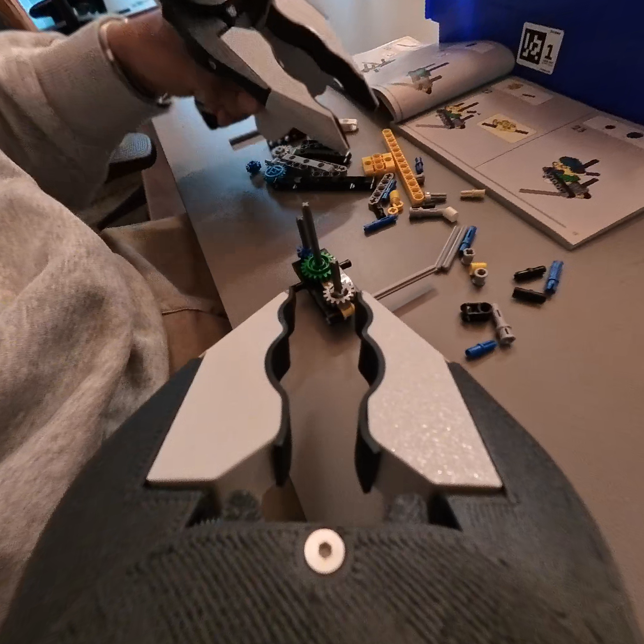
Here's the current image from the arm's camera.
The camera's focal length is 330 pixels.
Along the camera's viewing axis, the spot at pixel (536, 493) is 6.1 cm out.
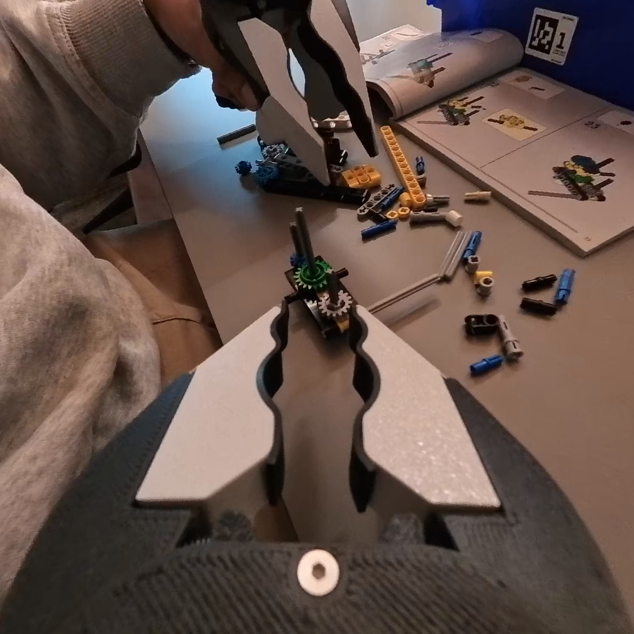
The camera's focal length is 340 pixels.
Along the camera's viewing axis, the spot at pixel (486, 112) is 28.4 cm out.
